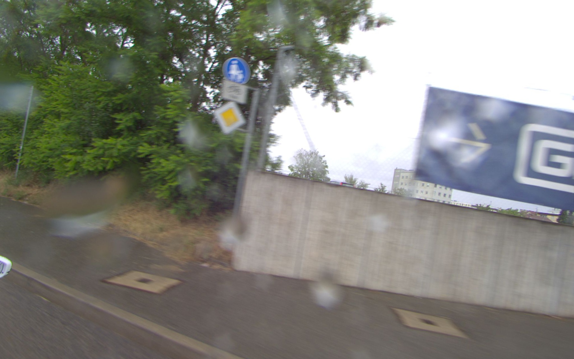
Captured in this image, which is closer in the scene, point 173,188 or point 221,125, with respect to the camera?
point 221,125

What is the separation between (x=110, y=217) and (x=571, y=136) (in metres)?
9.10

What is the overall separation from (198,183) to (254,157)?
129 cm

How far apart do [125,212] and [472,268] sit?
290 inches

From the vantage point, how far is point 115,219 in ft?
22.3

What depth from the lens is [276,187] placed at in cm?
453

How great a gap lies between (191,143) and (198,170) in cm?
105

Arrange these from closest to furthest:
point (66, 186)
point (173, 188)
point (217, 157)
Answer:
point (217, 157)
point (173, 188)
point (66, 186)

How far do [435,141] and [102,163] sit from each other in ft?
25.3

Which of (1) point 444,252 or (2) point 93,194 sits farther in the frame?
(2) point 93,194

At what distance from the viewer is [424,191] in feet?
15.4

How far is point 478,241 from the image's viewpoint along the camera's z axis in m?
4.54

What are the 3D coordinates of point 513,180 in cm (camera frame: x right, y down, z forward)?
(356, -10, 466)

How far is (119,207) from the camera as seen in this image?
7.51 metres

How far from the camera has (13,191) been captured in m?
9.41

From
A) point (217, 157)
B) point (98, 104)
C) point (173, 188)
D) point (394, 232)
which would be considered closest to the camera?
point (394, 232)

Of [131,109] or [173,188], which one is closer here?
[173,188]

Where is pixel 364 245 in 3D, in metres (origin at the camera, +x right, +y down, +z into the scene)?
(1.17, 0.85, 4.51)

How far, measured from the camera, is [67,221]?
6.76 metres

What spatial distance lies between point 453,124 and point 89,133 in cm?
869

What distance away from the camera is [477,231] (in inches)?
179

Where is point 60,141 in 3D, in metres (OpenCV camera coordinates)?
(-6.78, -1.31, 8.78)

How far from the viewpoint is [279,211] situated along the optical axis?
4.53m
